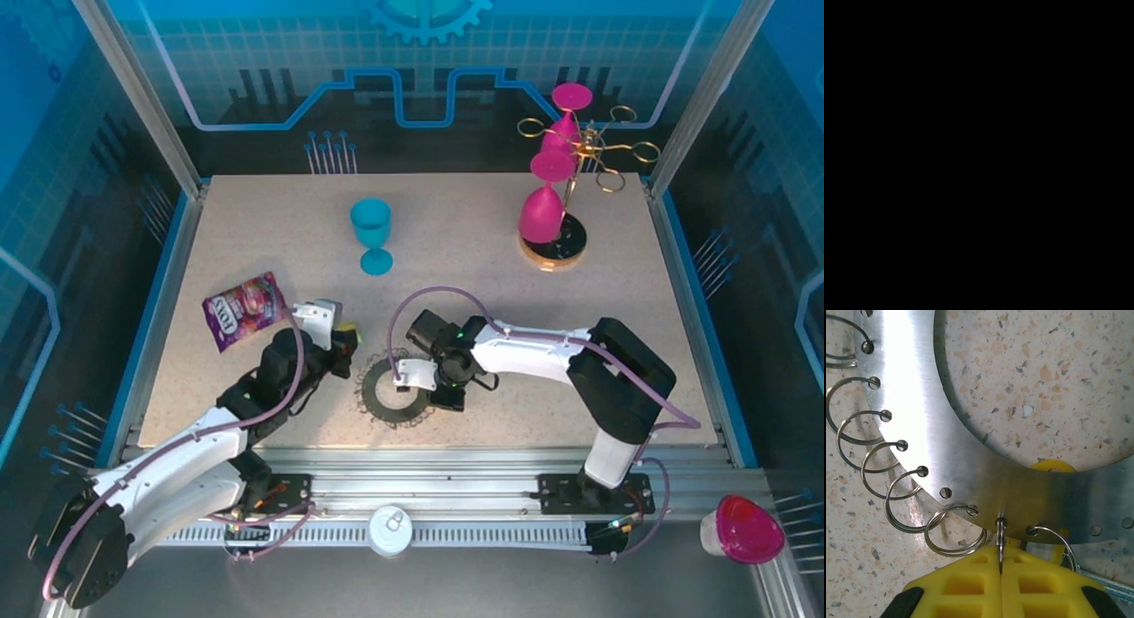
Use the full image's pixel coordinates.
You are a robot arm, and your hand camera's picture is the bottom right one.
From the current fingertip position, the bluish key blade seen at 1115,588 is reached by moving 1.8 in right, 0.6 in down and 0.0 in back.
